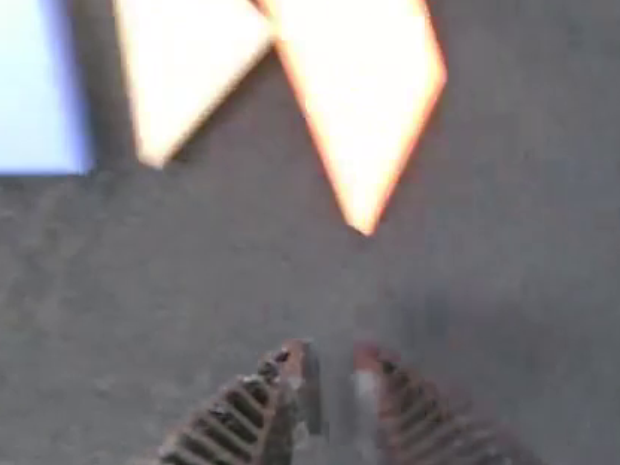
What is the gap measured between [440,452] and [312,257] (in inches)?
2.46

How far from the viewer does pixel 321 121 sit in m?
0.136

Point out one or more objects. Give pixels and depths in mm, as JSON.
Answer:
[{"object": "orange parallelogram", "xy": [349, 55], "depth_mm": 131}]

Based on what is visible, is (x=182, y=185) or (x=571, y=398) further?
(x=571, y=398)

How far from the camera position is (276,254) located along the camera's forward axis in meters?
0.148

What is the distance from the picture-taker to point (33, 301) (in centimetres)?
14.9

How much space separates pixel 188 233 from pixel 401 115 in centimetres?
5.1

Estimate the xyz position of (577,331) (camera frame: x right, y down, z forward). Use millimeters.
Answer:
(65, 24, 159)

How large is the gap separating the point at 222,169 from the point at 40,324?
52 millimetres

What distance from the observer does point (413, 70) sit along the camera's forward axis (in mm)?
132

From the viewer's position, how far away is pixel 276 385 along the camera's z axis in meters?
0.114

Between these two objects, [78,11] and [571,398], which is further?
[571,398]

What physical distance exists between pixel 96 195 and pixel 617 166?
0.111 metres

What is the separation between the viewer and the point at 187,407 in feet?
0.520

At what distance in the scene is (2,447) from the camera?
6.27 inches

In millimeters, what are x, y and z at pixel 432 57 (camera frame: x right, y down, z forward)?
(24, -34, 132)

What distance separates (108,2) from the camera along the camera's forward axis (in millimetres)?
131
